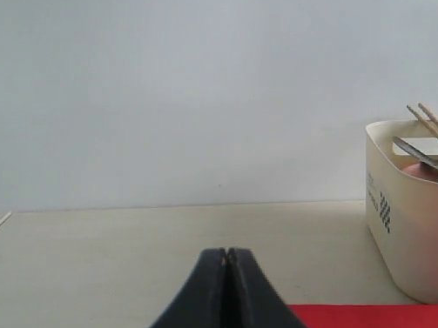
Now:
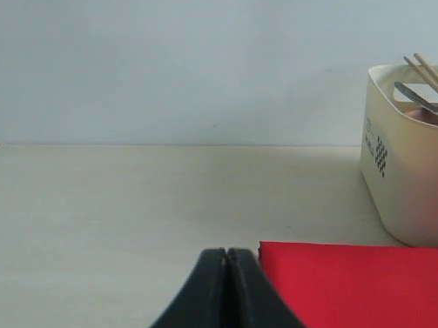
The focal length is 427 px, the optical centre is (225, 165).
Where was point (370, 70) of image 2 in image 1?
[367, 128]
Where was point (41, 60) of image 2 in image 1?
[53, 132]
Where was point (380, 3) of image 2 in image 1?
[372, 64]
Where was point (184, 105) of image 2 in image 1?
[190, 167]
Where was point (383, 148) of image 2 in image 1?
[386, 204]
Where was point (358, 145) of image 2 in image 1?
[362, 199]
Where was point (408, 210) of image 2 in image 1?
[417, 266]
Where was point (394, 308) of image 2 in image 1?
out of view
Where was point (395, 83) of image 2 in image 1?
[394, 139]
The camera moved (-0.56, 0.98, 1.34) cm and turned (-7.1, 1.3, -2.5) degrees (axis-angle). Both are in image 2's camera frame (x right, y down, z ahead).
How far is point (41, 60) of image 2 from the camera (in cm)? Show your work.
Match in image 1: (53, 132)
Lens distortion: small
Without the rotation = (53, 132) rotated by (7.1, -1.3, 2.5) degrees = (41, 69)
Disparity in y = 69 - 60 = 9 px, too small to triangulate
Depth ≈ 63.8 cm
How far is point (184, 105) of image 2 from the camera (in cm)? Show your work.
Match in image 1: (190, 167)
Lens distortion: small
Without the rotation = (190, 167) rotated by (7.1, -1.3, 2.5) degrees = (181, 112)
Disparity in y = 112 - 105 = 7 px, too small to triangulate
Depth ≈ 66.8 cm
